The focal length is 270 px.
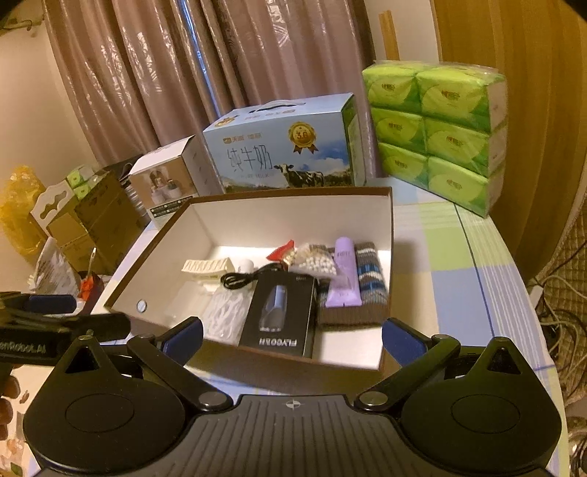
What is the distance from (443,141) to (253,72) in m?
1.071

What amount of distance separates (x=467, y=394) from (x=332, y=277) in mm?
292

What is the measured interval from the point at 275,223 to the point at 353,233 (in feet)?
0.410

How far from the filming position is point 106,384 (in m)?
0.052

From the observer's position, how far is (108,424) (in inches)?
1.55

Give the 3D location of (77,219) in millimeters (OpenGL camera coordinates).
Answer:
(-905, 142, -880)

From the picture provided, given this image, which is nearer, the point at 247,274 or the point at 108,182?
the point at 247,274

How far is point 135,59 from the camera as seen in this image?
1001 mm

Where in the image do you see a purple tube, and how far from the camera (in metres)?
(345,273), 0.358 metres

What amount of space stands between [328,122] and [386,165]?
23.1cm

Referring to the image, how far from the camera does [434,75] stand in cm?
31.8

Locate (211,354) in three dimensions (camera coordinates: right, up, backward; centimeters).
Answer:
(-8.1, -10.0, -25.2)

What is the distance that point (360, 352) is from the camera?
12.00 inches

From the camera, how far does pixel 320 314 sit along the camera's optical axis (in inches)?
13.15

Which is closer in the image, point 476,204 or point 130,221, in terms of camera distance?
point 476,204

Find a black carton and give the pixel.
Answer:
(279, 315)

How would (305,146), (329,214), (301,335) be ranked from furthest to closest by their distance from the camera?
(305,146) → (329,214) → (301,335)

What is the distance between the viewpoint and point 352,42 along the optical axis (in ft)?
3.112

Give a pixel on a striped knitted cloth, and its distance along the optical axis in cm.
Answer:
(371,278), 35.1 cm

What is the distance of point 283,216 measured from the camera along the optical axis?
423 millimetres
